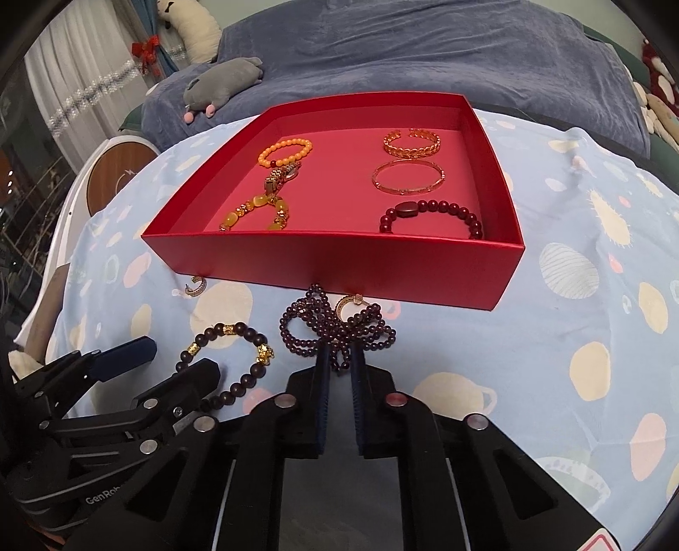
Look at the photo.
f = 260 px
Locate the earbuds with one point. No earbuds in this image
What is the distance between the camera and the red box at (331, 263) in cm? 12.6 centimetres
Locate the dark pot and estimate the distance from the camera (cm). Not found
